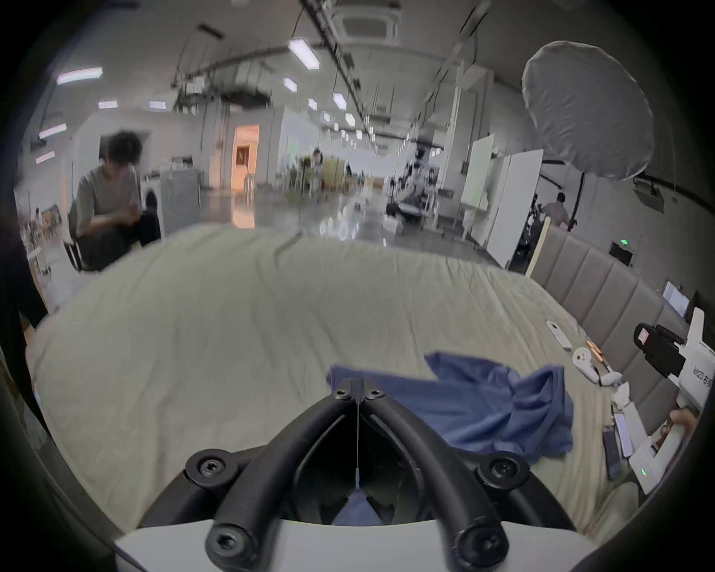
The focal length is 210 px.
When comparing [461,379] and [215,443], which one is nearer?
[215,443]

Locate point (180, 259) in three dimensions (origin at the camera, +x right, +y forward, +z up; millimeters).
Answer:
(-528, 486, 82)

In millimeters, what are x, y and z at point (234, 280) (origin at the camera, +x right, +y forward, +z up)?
(-298, 459, 15)

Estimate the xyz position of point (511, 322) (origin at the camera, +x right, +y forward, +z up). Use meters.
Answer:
(0.471, 0.537, -0.108)

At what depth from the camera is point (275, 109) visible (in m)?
4.598

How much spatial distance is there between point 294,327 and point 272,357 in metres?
0.080

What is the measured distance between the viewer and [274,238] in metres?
0.706

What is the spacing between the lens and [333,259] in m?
0.644

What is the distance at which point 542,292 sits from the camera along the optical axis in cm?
80.0

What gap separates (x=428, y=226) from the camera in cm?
346.8

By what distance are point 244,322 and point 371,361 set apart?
0.246m

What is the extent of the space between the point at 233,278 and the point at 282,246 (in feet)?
0.763

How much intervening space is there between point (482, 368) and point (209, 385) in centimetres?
49.2

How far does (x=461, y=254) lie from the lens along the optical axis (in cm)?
257.3

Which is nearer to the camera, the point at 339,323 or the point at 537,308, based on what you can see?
the point at 339,323

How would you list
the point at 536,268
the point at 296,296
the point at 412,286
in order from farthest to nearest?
the point at 536,268, the point at 412,286, the point at 296,296

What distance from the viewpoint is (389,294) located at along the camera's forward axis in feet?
1.769

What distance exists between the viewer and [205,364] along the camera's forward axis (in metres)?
0.268

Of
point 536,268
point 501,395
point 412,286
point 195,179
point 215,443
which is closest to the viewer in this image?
point 215,443

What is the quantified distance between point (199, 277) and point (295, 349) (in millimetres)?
339

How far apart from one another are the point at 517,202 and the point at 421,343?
318.1 centimetres

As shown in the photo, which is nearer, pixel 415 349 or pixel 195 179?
pixel 415 349

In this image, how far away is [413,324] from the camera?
457 millimetres
